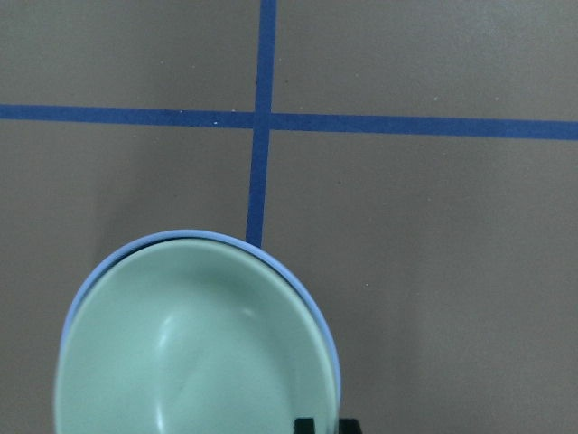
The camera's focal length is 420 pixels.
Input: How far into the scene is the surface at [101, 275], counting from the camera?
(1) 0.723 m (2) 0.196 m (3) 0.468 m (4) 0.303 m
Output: 2
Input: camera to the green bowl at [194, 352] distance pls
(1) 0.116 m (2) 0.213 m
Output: 2
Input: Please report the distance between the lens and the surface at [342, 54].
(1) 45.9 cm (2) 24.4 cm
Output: 2
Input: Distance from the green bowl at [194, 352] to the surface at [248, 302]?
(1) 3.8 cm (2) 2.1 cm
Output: 1
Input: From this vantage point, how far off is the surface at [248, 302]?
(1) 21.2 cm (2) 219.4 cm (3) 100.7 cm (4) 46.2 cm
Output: 1
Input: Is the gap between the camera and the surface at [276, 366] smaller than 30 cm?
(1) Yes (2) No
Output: 1
